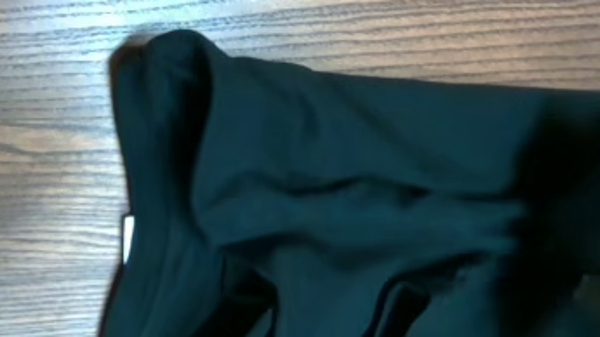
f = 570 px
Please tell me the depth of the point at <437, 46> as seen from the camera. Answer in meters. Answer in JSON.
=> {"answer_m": 0.339}
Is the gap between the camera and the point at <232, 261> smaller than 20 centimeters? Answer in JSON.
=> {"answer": false}
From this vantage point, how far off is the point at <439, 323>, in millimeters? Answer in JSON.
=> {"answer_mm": 374}
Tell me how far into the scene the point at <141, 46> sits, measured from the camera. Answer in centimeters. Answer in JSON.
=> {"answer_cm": 26.4}
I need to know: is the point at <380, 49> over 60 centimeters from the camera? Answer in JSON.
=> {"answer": false}
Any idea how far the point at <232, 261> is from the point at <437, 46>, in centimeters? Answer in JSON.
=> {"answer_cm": 17.0}
